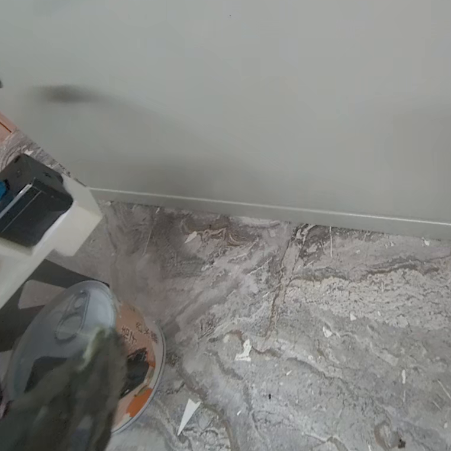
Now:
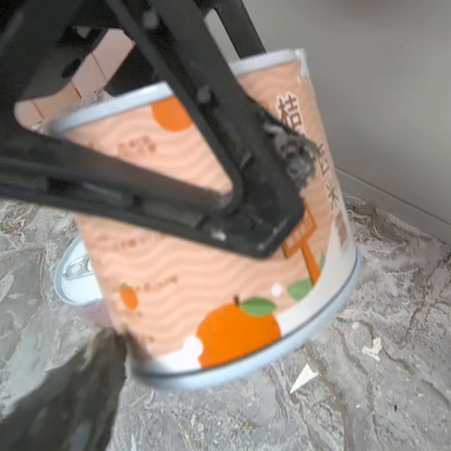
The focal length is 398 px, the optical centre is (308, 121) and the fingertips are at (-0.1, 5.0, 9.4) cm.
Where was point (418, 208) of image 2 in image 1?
[263, 203]
